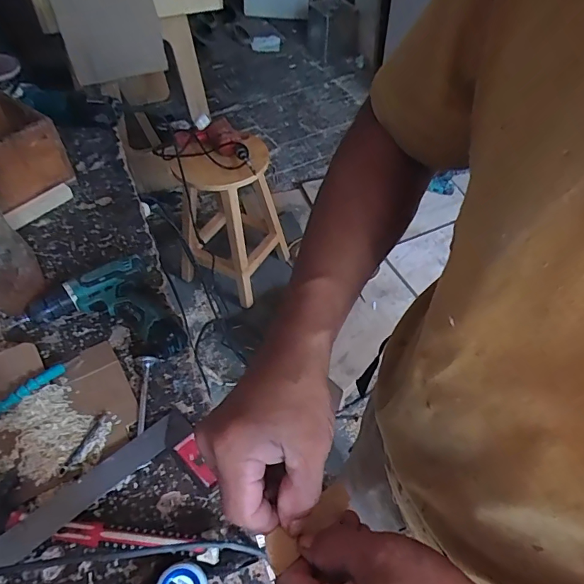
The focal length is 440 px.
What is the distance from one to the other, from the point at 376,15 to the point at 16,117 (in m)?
2.14

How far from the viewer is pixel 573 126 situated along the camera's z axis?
167 mm

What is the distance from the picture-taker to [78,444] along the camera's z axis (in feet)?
1.80

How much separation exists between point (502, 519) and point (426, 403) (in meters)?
0.07

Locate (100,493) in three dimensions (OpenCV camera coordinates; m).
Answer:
(-0.230, 0.242, 0.513)

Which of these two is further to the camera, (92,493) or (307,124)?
(307,124)

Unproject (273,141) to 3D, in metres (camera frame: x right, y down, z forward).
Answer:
(-0.100, -0.809, 2.403)

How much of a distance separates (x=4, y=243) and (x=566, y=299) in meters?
0.66

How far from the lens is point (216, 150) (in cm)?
133.3

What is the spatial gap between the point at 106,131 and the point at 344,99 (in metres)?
1.81

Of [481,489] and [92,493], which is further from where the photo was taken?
[92,493]

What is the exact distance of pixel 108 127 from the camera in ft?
3.35

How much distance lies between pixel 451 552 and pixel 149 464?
0.40 m

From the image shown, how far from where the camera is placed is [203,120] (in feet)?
4.58

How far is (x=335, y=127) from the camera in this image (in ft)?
7.86

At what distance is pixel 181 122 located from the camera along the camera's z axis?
2.58 metres

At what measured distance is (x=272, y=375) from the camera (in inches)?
9.86

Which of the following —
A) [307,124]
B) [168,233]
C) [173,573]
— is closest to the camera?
[173,573]

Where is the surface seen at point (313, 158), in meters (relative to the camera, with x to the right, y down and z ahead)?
(0.112, -0.682, 2.266)

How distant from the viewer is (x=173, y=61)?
2149mm

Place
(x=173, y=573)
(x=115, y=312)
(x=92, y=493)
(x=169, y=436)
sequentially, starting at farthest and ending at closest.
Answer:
(x=115, y=312)
(x=169, y=436)
(x=92, y=493)
(x=173, y=573)

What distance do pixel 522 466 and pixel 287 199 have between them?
76.04 inches
